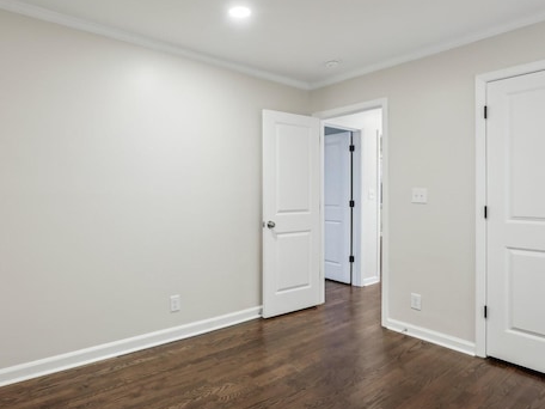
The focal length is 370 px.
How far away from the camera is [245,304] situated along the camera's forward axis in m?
3.61

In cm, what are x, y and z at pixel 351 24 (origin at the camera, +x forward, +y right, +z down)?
(275, 56, -130)

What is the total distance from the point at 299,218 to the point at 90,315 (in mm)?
2198

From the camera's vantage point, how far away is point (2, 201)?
218cm

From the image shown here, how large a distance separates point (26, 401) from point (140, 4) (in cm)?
256

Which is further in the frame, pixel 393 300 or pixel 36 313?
pixel 393 300

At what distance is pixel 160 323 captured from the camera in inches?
117

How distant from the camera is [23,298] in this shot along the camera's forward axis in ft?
7.43

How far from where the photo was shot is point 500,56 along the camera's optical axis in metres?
2.91

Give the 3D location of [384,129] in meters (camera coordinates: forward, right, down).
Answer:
(3.54, 1.01, -0.69)

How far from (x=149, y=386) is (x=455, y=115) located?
3.02m

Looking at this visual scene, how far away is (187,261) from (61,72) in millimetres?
1755

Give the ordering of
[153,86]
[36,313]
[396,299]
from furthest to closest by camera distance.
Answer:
[396,299]
[153,86]
[36,313]

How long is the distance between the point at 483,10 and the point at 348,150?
8.39ft

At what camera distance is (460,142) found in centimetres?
310

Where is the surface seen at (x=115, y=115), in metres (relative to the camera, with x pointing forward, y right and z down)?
(2.67, -1.20, -0.68)

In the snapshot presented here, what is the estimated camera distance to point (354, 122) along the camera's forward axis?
16.2 feet

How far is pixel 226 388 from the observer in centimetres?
234

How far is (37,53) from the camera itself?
7.59ft

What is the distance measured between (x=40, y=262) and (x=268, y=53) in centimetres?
248

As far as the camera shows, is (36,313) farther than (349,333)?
No

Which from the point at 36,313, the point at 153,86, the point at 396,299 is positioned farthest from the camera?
the point at 396,299

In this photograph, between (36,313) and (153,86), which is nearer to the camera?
(36,313)
